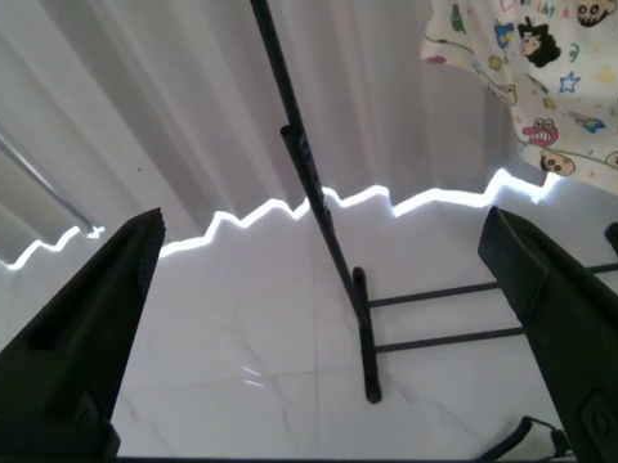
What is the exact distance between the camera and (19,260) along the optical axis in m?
1.677

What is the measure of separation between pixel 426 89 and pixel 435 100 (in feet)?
0.166

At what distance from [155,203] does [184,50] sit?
60.1 centimetres

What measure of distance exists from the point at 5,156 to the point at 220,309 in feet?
3.005

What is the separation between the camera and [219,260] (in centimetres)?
145.8

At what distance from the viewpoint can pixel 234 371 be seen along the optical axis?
1207mm

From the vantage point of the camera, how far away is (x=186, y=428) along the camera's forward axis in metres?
1.138

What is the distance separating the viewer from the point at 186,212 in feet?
4.983

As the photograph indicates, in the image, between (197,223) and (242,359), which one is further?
(197,223)

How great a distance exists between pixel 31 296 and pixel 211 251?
0.746 metres

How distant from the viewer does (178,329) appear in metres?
1.328

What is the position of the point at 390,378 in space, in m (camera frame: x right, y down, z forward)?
(0.210, 0.386, 1.097)

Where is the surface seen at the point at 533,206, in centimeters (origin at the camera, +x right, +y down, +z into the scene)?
(67.7, -7.5, 129.9)

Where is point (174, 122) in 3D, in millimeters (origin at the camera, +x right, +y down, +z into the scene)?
(-437, -349, 1332)

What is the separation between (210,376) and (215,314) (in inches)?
7.84

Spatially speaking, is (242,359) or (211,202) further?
(211,202)

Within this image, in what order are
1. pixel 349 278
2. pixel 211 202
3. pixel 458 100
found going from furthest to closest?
pixel 211 202, pixel 458 100, pixel 349 278

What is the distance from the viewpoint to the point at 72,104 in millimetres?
1246

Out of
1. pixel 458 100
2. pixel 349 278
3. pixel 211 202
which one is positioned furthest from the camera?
pixel 211 202

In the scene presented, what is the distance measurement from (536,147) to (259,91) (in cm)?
80.6

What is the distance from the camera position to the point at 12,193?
1514 mm

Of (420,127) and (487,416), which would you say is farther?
(420,127)

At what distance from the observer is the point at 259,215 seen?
5.053ft
